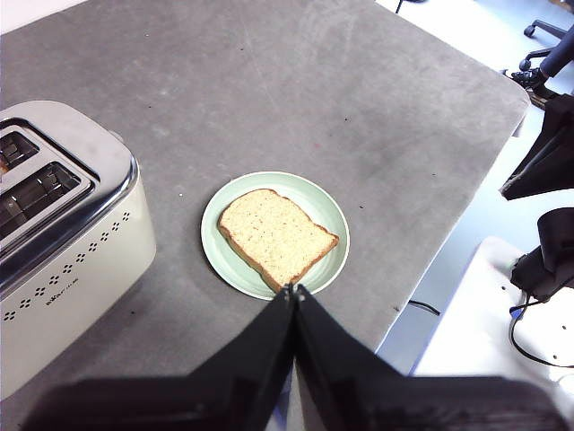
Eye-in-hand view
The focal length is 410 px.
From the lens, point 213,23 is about 81 cm away.
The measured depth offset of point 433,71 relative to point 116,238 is 45 cm.
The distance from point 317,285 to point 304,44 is 52 cm.
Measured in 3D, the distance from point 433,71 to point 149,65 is 55 cm.
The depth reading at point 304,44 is 82 cm.
